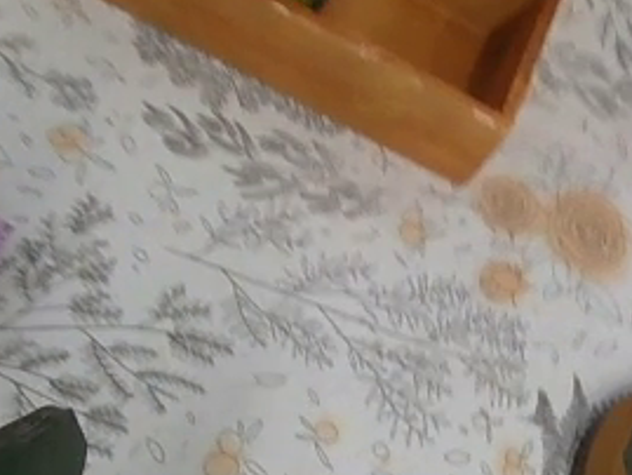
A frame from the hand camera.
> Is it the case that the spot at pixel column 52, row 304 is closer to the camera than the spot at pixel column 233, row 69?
yes
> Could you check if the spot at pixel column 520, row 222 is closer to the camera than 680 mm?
yes
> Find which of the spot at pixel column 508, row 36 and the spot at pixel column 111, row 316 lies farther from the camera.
the spot at pixel column 508, row 36
